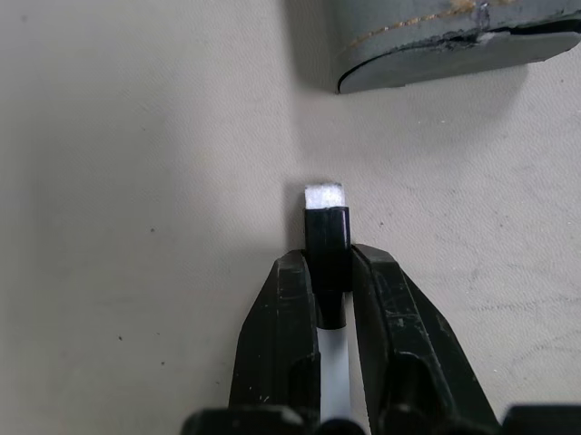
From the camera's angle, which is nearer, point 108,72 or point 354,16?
point 354,16

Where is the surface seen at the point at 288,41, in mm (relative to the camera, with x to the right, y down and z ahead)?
(-2, -55, 110)

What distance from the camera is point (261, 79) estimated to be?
112 millimetres

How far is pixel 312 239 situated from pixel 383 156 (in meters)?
0.034

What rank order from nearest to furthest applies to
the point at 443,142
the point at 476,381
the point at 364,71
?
the point at 476,381
the point at 364,71
the point at 443,142

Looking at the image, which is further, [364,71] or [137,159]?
[137,159]

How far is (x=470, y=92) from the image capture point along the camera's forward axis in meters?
0.105

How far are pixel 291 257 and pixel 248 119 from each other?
0.160 ft

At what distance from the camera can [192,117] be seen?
0.375 ft

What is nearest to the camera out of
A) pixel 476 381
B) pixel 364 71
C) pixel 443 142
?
pixel 476 381

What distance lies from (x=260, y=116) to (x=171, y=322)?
0.239ft

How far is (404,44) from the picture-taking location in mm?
74

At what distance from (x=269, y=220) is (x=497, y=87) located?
0.079m

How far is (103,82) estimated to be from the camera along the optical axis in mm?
115

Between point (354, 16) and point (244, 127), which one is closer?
point (354, 16)

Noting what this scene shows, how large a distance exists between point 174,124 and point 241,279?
5.4 cm

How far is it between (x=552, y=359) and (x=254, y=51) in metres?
0.132

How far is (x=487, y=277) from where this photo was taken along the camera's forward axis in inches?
4.27

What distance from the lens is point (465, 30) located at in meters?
0.072

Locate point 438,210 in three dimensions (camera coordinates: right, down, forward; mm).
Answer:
(43, -3, 108)

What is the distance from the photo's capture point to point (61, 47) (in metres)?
0.115

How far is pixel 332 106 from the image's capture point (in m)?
0.108

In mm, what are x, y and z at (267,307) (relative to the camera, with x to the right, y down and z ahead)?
(-6, 18, 73)
